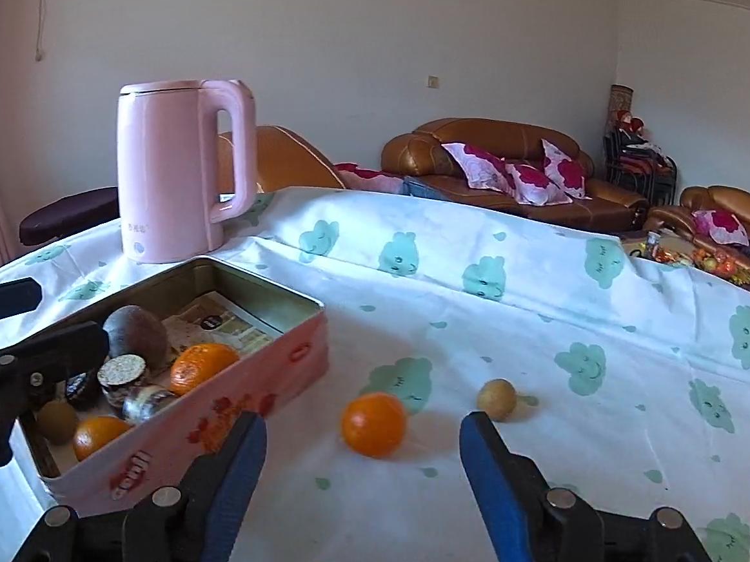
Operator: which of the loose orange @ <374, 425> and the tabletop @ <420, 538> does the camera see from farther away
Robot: loose orange
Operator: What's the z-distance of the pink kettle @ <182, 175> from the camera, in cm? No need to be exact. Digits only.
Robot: 40
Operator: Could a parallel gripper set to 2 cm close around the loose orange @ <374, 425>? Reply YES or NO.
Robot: NO
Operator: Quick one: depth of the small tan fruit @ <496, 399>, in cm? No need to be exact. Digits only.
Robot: 22
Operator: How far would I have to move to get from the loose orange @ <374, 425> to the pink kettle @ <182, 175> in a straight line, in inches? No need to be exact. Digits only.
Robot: 14
